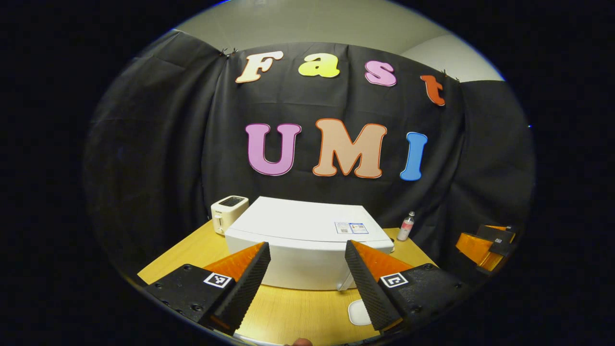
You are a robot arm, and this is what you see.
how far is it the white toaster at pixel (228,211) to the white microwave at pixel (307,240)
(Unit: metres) Estimated: 0.440 m.
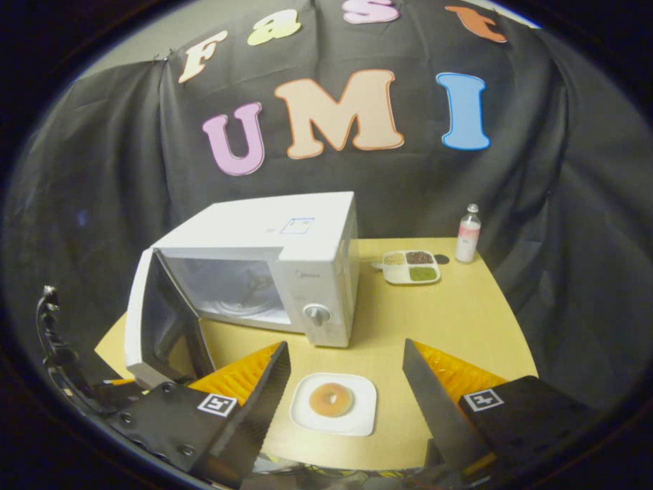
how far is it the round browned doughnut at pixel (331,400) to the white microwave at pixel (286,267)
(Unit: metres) Estimated: 0.267 m.
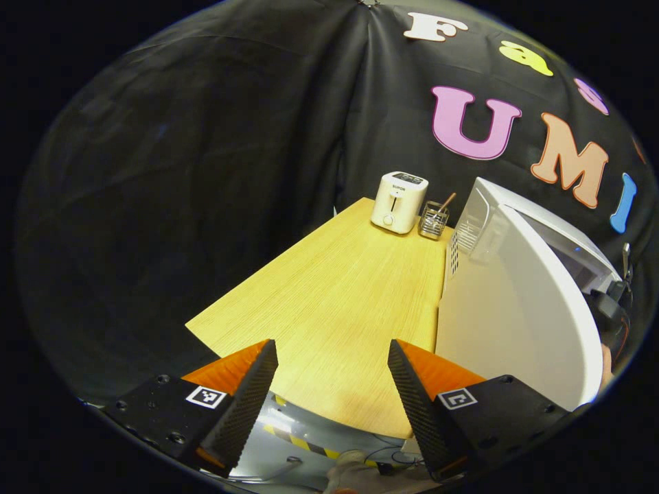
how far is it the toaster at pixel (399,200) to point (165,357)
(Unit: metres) Estimated: 0.857 m.
